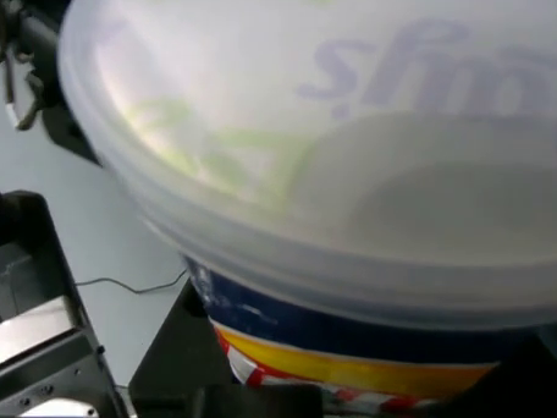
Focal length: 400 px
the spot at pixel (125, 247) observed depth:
143.9cm
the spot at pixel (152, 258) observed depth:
139.7cm
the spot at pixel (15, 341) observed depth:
46.3cm
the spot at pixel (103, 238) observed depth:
147.3cm
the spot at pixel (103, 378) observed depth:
46.1cm
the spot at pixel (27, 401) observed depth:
45.2cm
